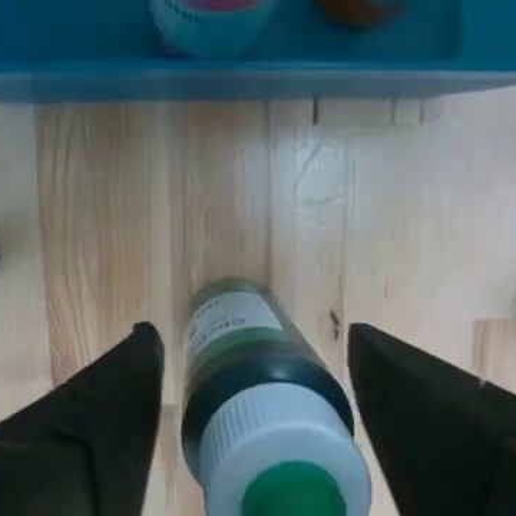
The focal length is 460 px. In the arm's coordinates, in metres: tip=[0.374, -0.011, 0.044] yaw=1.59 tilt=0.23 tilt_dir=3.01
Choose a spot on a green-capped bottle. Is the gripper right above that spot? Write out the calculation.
Green-capped bottle: at (271, 409)
Spot straight below the gripper: (257, 339)
Error right in the picture ≈ -0.003 m
Error up in the picture ≈ 0.000 m
Picture right, in the arm's axes = (cos(yaw), sin(yaw)) = (cos(1.59), sin(1.59)) = (-0.019, 1.000)
Picture up, in the arm's axes = (-sin(yaw), cos(yaw)) = (-1.000, -0.019)
Move = error right * picture right + error up * picture up = -0.003 * (-0.019, 1.000) + 0.000 * (-1.000, -0.019) = (0.000, -0.003) m
Goal = tip + move = (0.374, -0.011) + (0.000, -0.003) = (0.374, -0.014) m
Length of the move = sqrt(0.000^2 + (-0.003)^2) = 0.003 m
Lined up (within 0.02 m)? 0.003 < 0.02, so yes
